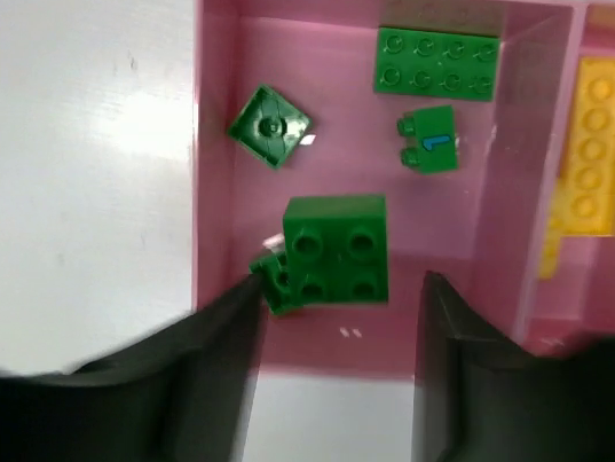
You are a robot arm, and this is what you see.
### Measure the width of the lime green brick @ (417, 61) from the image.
About 3.1 centimeters

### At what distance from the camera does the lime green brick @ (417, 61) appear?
About 23.0 centimeters

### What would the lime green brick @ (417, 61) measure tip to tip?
About 6.2 centimeters

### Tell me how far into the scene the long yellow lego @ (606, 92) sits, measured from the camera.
About 23.7 centimeters

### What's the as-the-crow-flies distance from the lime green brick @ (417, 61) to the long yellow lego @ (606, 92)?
About 10.3 centimeters

